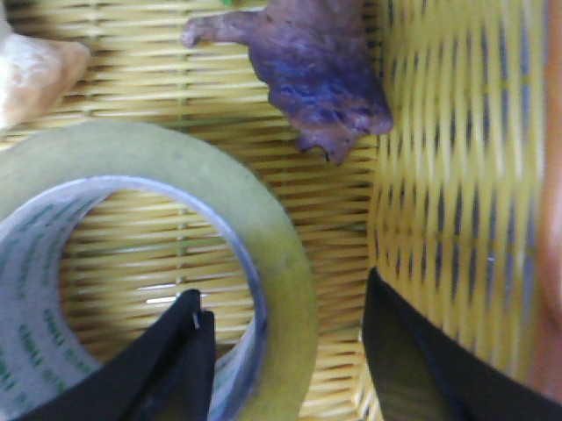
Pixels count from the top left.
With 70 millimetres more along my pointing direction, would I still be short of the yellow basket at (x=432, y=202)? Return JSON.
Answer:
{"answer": false}
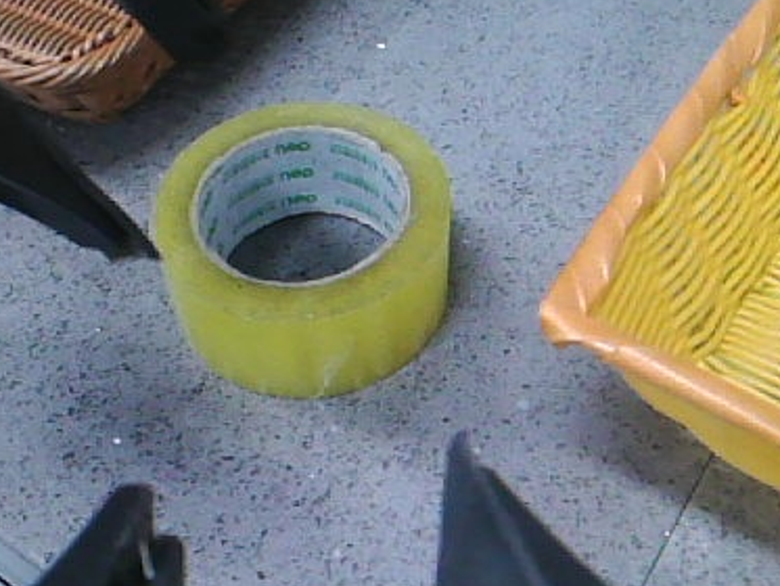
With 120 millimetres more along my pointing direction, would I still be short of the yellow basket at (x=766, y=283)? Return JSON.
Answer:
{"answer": true}
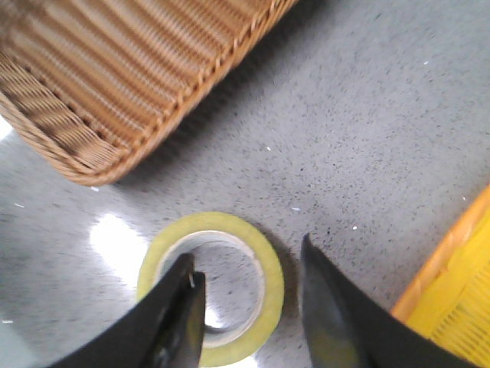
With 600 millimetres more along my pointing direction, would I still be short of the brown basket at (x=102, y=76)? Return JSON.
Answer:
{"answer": false}
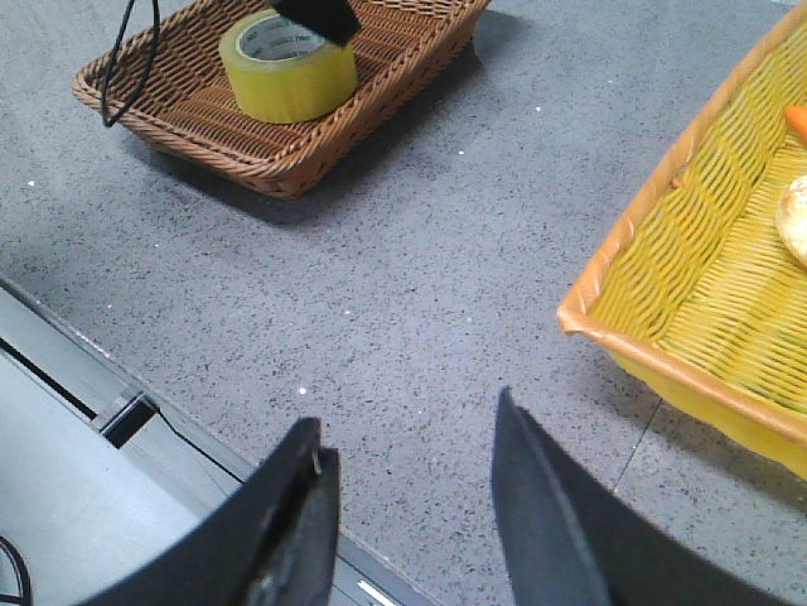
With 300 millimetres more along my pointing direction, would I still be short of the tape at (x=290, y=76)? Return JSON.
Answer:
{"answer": true}
